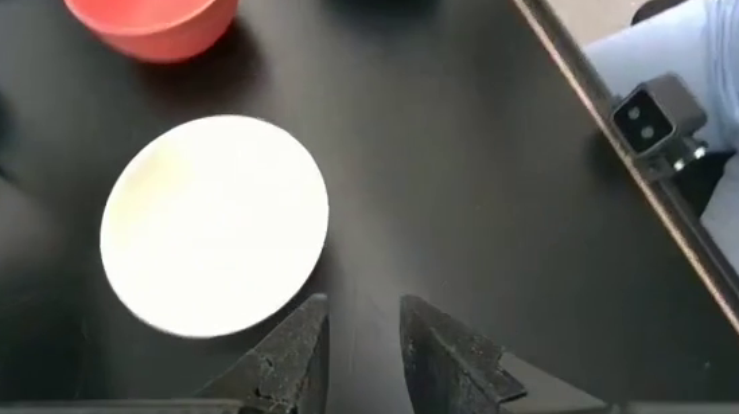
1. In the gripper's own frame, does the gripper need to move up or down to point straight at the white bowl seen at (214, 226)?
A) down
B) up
A
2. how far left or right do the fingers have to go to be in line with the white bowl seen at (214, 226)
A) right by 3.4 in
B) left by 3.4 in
B
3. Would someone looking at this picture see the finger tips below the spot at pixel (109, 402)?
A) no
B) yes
A
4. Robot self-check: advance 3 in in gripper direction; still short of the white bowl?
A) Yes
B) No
A
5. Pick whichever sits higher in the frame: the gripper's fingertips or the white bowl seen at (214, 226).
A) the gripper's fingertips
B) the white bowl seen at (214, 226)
B
